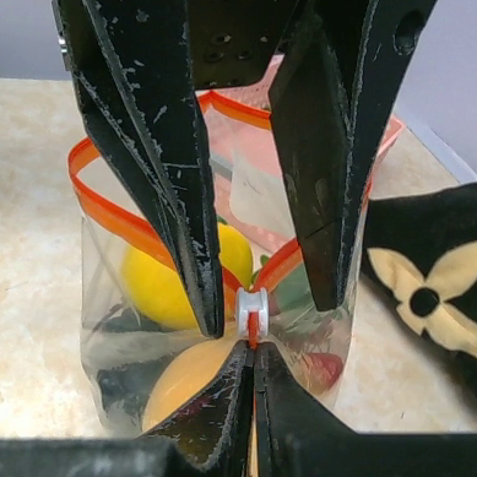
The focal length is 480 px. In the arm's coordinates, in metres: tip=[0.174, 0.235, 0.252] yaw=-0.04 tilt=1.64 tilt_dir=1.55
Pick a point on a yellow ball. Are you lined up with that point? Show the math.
Yellow ball: at (166, 308)
Going straight down, the gripper lands at: (256, 350)
Gap right in the picture ≈ -0.028 m
Gap up in the picture ≈ 0.099 m
Picture right, in the arm's axes = (cos(yaw), sin(yaw)) = (cos(-0.04), sin(-0.04)) = (0.999, -0.040)
Picture up, in the arm's axes = (-sin(yaw), cos(yaw)) = (0.040, 0.999)
Move = gap right × picture right + gap up × picture up = -0.028 × (0.999, -0.040) + 0.099 × (0.040, 0.999) = (-0.024, 0.100) m
New position = tip + move = (0.174, 0.235) + (-0.024, 0.100) = (0.150, 0.335) m
Length of the move = √((-0.024)² + 0.100²) = 0.103 m
Lined up (within 0.02 m)? 0.103 ≥ 0.02, so no
